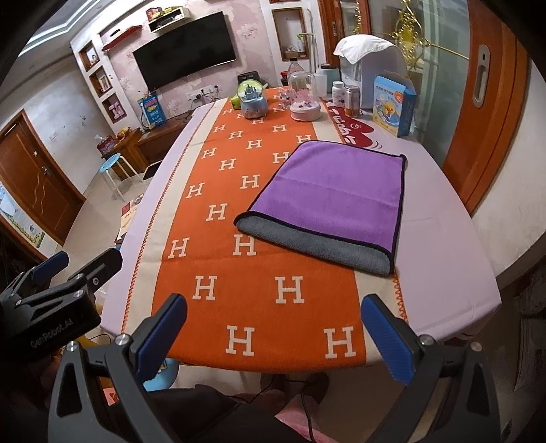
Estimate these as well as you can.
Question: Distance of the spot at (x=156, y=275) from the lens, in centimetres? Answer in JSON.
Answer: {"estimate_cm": 38.0}

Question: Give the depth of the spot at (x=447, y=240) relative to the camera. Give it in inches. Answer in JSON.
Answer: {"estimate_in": 12.1}

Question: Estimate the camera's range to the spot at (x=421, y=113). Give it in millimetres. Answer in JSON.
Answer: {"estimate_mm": 599}

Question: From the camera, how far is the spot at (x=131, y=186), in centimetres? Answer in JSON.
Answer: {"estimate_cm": 205.7}

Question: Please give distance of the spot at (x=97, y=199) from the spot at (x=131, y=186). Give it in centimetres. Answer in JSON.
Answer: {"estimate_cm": 85.3}

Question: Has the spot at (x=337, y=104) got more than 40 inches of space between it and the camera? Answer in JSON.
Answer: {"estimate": false}

